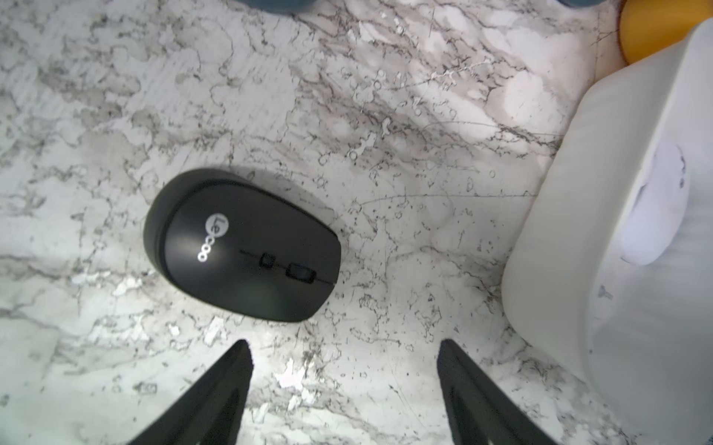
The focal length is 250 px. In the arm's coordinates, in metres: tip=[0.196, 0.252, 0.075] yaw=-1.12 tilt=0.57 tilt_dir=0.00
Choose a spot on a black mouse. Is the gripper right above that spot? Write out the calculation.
Black mouse: at (238, 247)
Going straight down, the gripper lands at: (322, 308)
Gap right in the picture ≈ -0.045 m
Gap up in the picture ≈ 0.037 m
Picture right, in the arm's axes = (cos(yaw), sin(yaw)) = (cos(-1.12), sin(-1.12)) = (0.436, -0.900)
Picture up, in the arm's axes = (-sin(yaw), cos(yaw)) = (0.900, 0.436)
Move = gap right × picture right + gap up × picture up = -0.045 × (0.436, -0.900) + 0.037 × (0.900, 0.436) = (0.014, 0.057) m
New position = tip + move = (0.196, 0.252) + (0.014, 0.057) = (0.210, 0.309) m
Distance to move = √(0.014² + 0.057²) = 0.059 m
Lined up (within 0.02 m)? 0.059 ≥ 0.02, so no
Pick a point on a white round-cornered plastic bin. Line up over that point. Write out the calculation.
White round-cornered plastic bin: at (620, 317)
Going straight down, the gripper lands at: (322, 308)
Gap right in the picture ≈ 0.276 m
Gap up in the picture ≈ -0.027 m
Picture right, in the arm's axes = (cos(yaw), sin(yaw)) = (cos(-1.12), sin(-1.12)) = (0.436, -0.900)
Picture up, in the arm's axes = (-sin(yaw), cos(yaw)) = (0.900, 0.436)
Move = gap right × picture right + gap up × picture up = 0.276 × (0.436, -0.900) + (-0.027) × (0.900, 0.436) = (0.096, -0.260) m
New position = tip + move = (0.196, 0.252) + (0.096, -0.260) = (0.292, -0.008) m
Distance to move = √(0.096² + (-0.260)²) = 0.277 m
Already lined up (within 0.02 m)? 0.277 ≥ 0.02, so no
